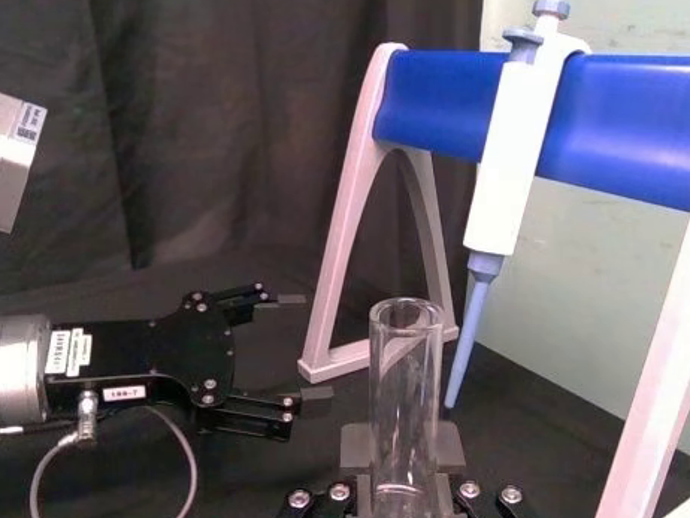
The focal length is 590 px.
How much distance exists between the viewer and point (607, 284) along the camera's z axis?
2.633 feet

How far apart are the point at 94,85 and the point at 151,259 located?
222 mm

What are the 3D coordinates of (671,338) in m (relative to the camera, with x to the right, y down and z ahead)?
(0.142, 0.034, 0.253)

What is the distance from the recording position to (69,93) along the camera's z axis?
642 mm

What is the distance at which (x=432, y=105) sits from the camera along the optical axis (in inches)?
15.85

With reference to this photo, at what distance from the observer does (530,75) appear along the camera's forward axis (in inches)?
11.78

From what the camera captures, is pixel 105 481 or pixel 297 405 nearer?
pixel 297 405

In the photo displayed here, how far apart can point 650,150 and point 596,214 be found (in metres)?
0.550

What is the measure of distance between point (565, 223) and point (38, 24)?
700 millimetres

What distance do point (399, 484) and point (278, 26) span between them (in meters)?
0.693

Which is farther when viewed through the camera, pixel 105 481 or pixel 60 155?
pixel 60 155

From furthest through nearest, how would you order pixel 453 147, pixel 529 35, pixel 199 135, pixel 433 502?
1. pixel 199 135
2. pixel 453 147
3. pixel 529 35
4. pixel 433 502

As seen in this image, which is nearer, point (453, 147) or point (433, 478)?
point (433, 478)

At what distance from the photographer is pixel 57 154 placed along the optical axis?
2.151 ft

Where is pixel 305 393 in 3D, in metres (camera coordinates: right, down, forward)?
(-0.022, 0.074, 0.326)

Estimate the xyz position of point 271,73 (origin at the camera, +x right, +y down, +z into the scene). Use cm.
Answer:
(-9.4, -23.7, 75.1)

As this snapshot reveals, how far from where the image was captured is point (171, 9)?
67.3 centimetres

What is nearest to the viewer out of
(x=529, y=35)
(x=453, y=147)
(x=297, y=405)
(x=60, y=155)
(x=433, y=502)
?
(x=433, y=502)

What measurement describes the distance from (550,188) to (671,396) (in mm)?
628

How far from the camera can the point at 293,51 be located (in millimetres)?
752

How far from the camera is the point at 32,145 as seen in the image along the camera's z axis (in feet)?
0.732

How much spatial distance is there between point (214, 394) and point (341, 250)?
0.202 m

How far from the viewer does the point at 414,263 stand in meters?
0.958
